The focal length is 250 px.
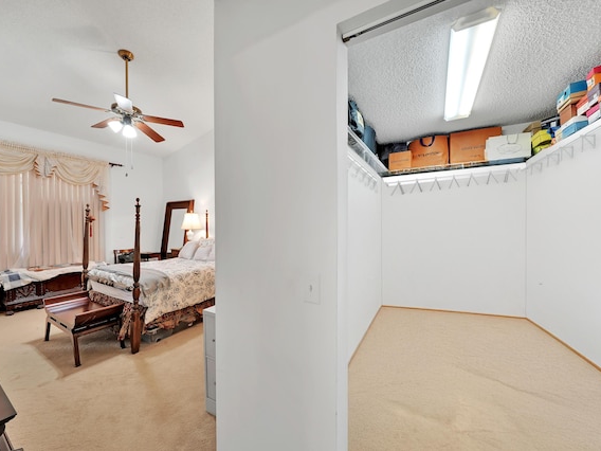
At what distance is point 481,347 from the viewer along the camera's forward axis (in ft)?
8.22

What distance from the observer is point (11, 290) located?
151 inches

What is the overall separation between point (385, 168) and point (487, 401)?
8.89 feet

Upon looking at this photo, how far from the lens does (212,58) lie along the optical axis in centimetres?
295

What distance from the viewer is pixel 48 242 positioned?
14.8ft

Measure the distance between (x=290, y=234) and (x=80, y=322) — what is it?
2488 millimetres

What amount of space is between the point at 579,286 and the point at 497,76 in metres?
2.06

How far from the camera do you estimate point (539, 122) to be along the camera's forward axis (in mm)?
2932

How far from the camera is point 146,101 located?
3839 millimetres

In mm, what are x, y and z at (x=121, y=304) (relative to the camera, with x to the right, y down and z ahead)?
(-1915, 845, 2778)

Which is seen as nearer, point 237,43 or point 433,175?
point 237,43

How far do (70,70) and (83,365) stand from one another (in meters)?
3.35

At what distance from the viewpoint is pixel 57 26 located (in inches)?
101

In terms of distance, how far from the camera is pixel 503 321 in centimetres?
314

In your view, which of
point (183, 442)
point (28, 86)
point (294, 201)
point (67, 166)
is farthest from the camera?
point (67, 166)

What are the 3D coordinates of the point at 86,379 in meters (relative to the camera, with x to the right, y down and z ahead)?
(-1.78, 1.28, 2.17)

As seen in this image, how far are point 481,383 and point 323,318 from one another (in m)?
1.87

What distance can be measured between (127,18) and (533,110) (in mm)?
4362

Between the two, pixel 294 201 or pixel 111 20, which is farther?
pixel 111 20

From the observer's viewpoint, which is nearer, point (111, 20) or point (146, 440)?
point (146, 440)

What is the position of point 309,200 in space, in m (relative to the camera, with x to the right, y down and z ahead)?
(0.04, -0.10, 1.05)

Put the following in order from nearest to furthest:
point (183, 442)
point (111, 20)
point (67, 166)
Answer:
point (183, 442) → point (111, 20) → point (67, 166)

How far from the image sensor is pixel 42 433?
1.63 m
